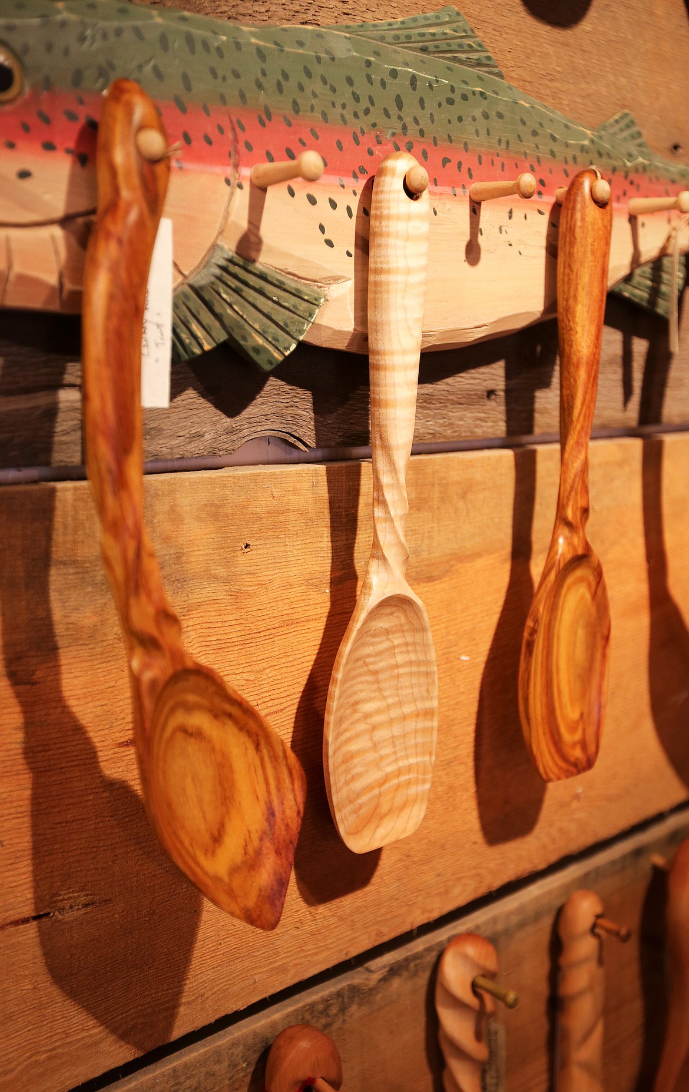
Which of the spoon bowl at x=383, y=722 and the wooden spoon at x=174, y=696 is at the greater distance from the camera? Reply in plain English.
It would be the spoon bowl.
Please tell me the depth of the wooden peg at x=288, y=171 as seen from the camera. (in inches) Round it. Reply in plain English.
I'd say 18 inches.
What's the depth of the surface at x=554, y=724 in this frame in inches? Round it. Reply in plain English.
Around 24 inches.
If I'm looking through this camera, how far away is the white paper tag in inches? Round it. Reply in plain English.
Roughly 18 inches from the viewpoint.
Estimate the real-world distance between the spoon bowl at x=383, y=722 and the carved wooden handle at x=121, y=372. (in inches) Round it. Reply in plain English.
approx 8 inches
